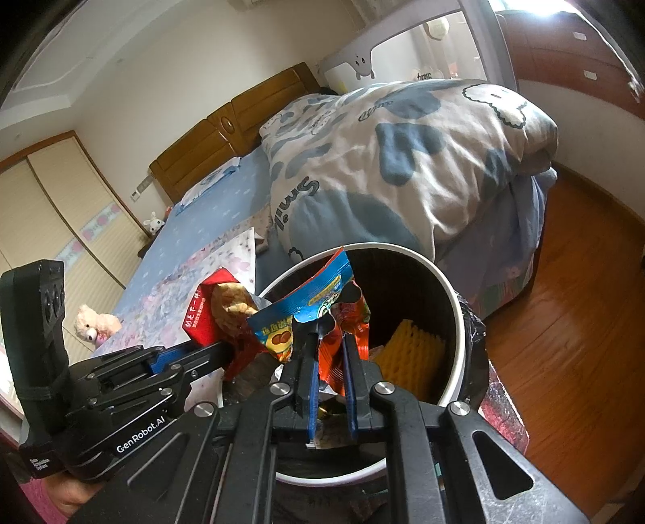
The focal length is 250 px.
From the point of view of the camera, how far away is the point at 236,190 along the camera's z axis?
3.840 ft

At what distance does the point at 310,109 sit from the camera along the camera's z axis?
1.375m

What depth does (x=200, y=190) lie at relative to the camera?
1.767 meters

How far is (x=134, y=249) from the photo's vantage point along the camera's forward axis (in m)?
2.023

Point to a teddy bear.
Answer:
(94, 324)

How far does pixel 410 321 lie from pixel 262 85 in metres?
2.367

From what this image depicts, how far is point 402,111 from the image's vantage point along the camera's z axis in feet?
1.208

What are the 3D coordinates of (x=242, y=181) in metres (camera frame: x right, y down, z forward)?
(-0.476, -0.523, 1.247)

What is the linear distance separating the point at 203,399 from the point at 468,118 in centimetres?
50.6

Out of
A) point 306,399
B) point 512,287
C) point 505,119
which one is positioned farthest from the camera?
point 512,287

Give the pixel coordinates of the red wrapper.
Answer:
[205,314]

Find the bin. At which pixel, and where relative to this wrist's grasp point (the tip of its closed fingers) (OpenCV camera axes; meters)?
(453,322), offset (0.075, -0.009, 0.006)

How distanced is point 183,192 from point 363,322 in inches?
101.46

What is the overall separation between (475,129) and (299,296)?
35.5 cm

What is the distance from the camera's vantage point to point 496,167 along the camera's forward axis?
0.882ft

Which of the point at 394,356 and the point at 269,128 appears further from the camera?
the point at 269,128

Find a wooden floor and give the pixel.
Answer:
[564, 282]

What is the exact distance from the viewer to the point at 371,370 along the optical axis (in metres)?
0.089

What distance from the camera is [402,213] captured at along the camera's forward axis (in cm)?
29.5

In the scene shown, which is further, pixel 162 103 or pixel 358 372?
pixel 162 103

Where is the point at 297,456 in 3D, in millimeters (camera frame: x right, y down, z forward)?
(-24, 143, 158)
